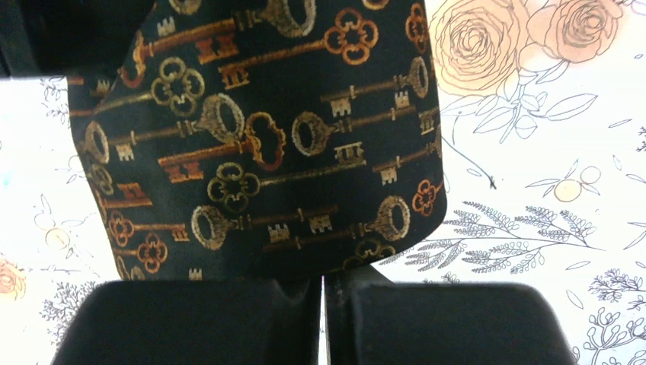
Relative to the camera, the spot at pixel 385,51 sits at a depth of 2.8 inches.
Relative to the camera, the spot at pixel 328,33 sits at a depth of 2.6 inches.
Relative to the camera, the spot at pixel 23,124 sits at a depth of 5.7 inches.
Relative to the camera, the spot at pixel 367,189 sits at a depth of 3.0 inches.
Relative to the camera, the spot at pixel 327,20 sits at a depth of 2.6 inches.
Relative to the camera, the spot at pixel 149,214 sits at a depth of 3.5 inches.
